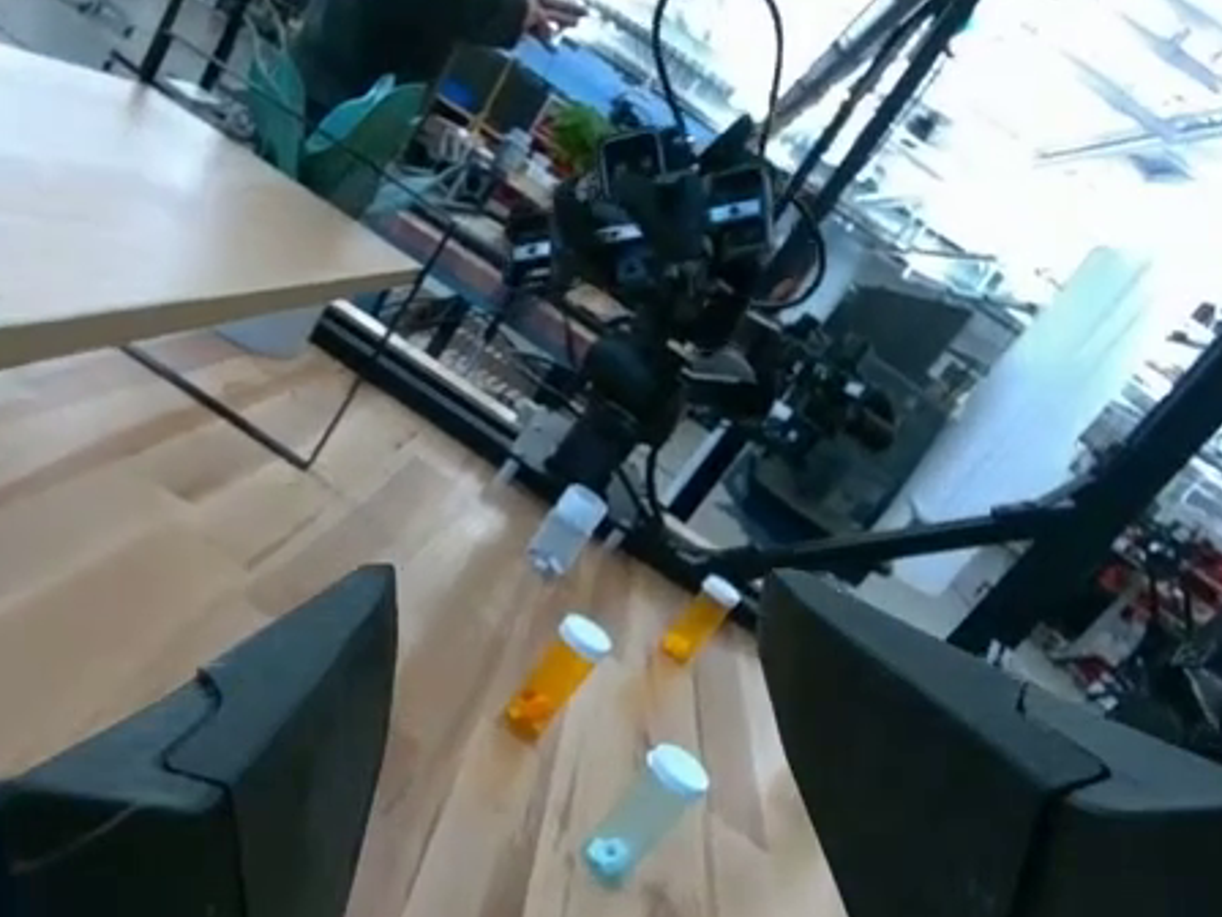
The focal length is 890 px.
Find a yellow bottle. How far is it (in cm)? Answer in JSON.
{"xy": [579, 645], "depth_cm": 43.1}
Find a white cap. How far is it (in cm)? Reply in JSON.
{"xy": [677, 768], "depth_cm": 37.0}
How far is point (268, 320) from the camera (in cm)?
66.8
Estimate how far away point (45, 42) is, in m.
4.14
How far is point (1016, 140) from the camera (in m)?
3.91
